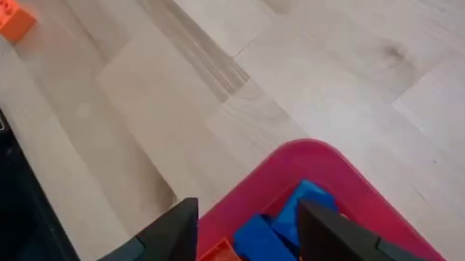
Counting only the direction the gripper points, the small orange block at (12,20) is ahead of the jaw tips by 9 inches.
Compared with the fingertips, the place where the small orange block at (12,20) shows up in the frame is higher.
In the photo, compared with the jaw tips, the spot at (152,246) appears lower.
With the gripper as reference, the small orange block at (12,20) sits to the left.
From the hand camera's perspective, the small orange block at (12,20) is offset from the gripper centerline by 3 inches up.
